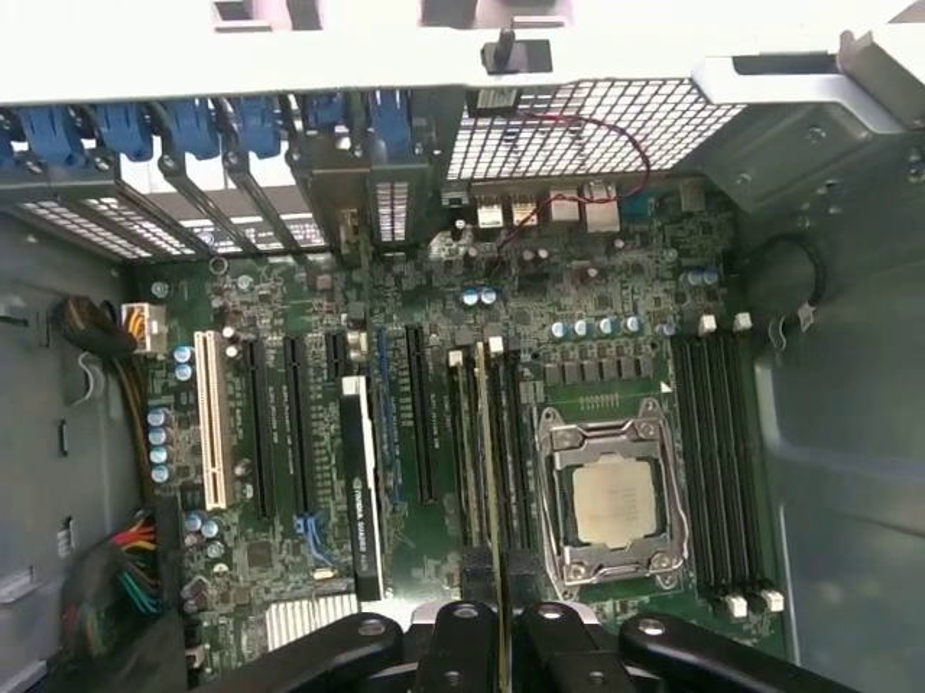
What depth does the camera see the processor socket at pixel (x=614, y=498) at, in centimetres?

29.8

Quick one: depth of the black card at pixel (x=359, y=493), in centimetres?

22.4

How broad is the processor socket at pixel (x=614, y=498), in centimetres?

7.3

